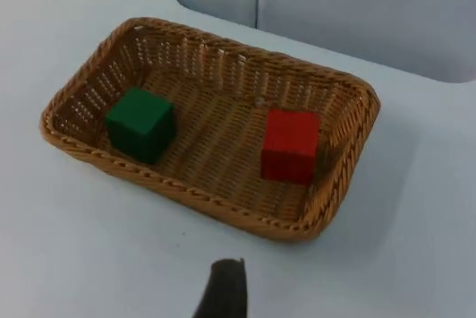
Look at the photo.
Input: How long is the basket? Roughly is fine.
Output: 29 centimeters
Input: What is the distance between the camera and the basket? Roughly is fine.
Output: 46 centimeters
